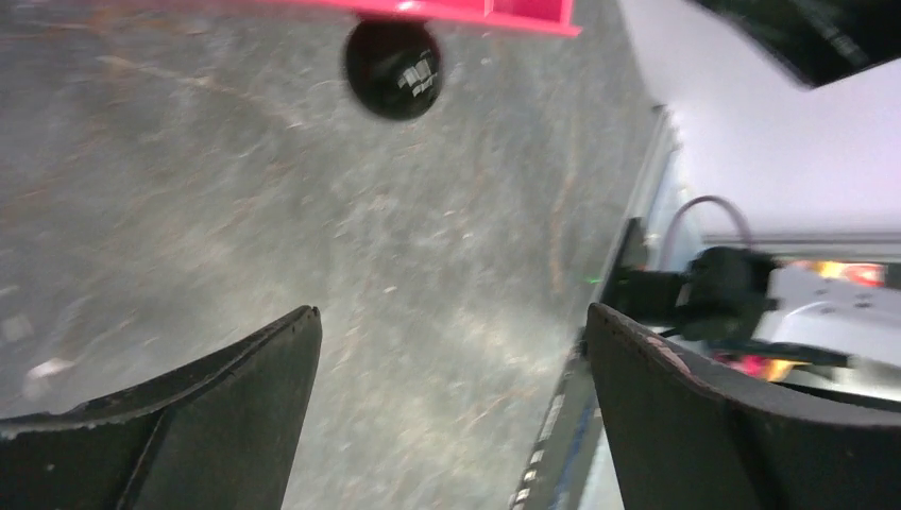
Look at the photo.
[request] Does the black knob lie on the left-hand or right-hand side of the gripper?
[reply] Left.
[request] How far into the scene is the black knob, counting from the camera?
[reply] About 12.4 cm.
